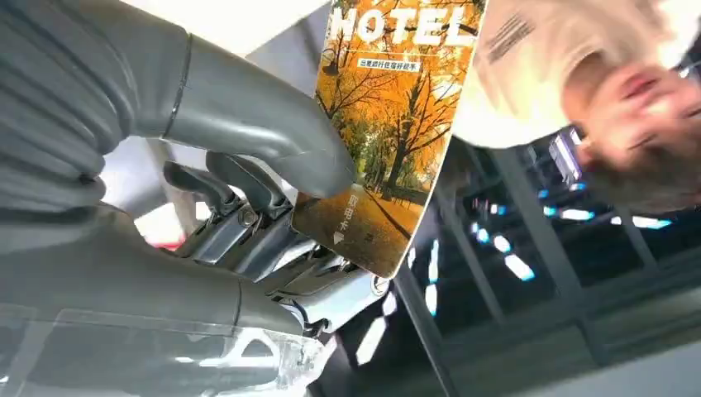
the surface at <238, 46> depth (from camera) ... 517 millimeters
